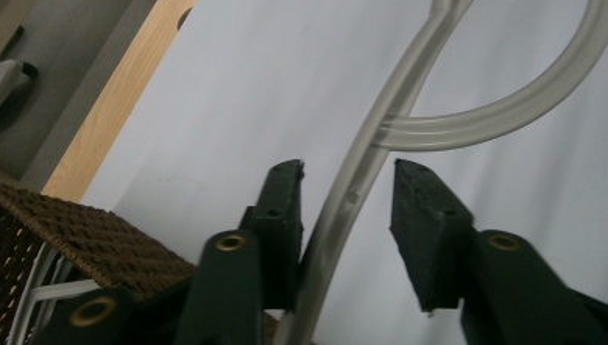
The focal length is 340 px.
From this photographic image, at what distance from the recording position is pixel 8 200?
237mm

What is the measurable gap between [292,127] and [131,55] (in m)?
0.284

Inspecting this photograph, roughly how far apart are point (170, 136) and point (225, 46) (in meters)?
0.117

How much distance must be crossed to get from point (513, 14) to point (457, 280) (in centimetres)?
29.8

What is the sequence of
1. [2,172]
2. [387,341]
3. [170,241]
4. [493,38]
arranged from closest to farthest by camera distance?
[387,341], [493,38], [170,241], [2,172]

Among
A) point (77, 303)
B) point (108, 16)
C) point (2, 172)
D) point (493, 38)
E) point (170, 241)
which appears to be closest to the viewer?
point (77, 303)

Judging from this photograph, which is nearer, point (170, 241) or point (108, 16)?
point (170, 241)

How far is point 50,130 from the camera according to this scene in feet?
4.606

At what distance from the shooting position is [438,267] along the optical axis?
0.074 meters

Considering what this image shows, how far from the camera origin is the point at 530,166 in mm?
242

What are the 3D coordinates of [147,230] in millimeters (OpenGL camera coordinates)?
(-154, -57, -337)

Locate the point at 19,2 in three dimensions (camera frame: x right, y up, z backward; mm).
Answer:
(-909, 544, -1098)

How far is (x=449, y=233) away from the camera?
7.2 centimetres

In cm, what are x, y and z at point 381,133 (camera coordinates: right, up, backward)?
(2.1, 1.0, -8.9)

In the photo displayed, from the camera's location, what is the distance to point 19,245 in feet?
0.954

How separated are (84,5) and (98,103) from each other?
154.1 cm

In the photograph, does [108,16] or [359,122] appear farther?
[108,16]

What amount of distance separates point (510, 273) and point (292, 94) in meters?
0.290

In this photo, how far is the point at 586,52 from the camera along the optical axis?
0.272 ft

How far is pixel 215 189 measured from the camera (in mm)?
325

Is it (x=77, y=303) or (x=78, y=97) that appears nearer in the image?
(x=77, y=303)

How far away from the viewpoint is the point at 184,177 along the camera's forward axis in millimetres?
342

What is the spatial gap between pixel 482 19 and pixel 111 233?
1.190 ft
